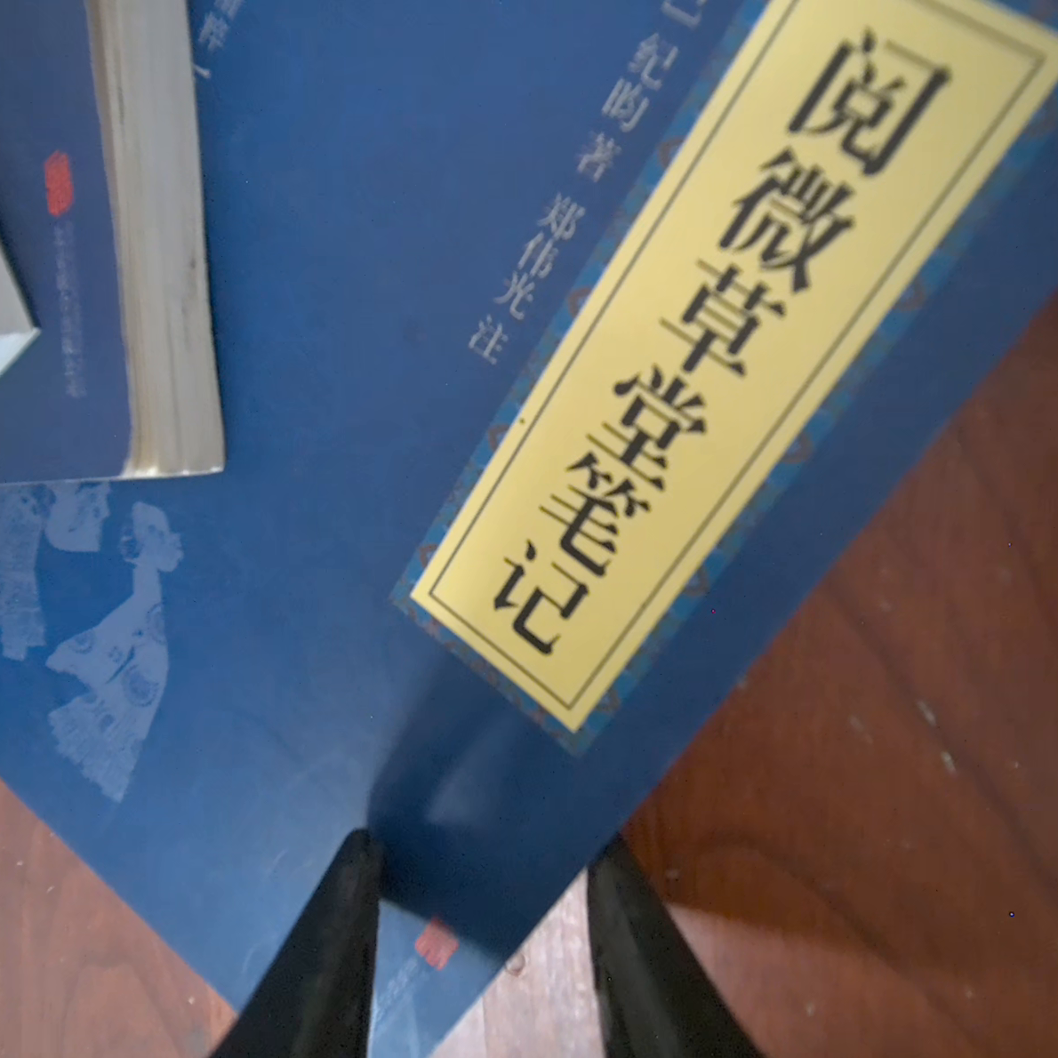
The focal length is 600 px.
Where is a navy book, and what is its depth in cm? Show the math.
Location: (632, 260)
Endpoints: (196, 47), (831, 562)
Apparent span = √((831 - 196)² + (562 - 47)²) = 818 px
Physical span ≈ 11.3 cm
Depth = focal length × physical span / apparent span = 600 × 11.3 / 818 = 8.3 cm
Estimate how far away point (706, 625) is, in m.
0.078
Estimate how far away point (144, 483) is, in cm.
10.2
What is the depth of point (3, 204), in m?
0.085
